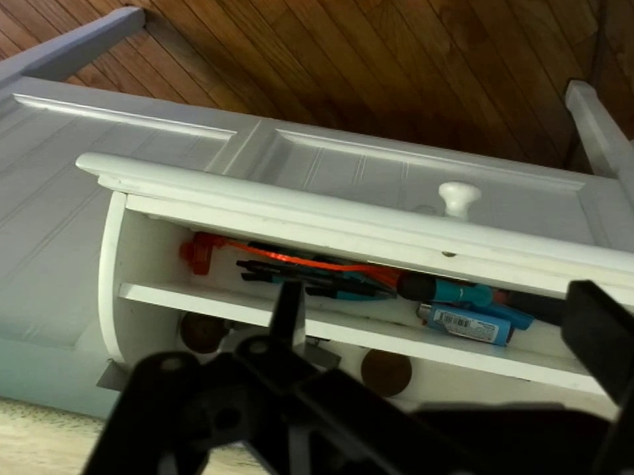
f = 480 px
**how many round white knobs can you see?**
There is one round white knob.

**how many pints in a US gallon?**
There are 8 US pints in a US gallon.

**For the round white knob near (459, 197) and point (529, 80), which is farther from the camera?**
It would be point (529, 80).

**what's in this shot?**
A dark gripper is in front of an open white compartment holding pens, an orange strap-like item and a blue item with a barcode label, with a wood plank floor beyond.

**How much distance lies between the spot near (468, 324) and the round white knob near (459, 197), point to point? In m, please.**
Around 0.168 m.

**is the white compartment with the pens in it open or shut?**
It is open.

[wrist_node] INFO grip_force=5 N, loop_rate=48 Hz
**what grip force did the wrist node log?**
The logged grip force was 5 N.

